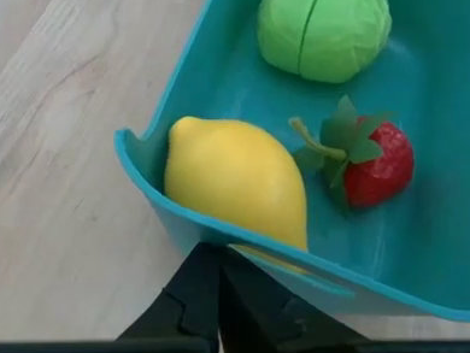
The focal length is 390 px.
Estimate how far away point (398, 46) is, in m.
0.18
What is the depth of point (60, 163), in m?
0.17
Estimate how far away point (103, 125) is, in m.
0.17
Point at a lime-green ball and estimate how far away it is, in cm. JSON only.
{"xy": [324, 27], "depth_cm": 15.0}
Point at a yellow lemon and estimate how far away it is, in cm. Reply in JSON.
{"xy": [235, 187], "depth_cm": 11.3}
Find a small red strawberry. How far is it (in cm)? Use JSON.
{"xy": [379, 168], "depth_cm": 13.6}
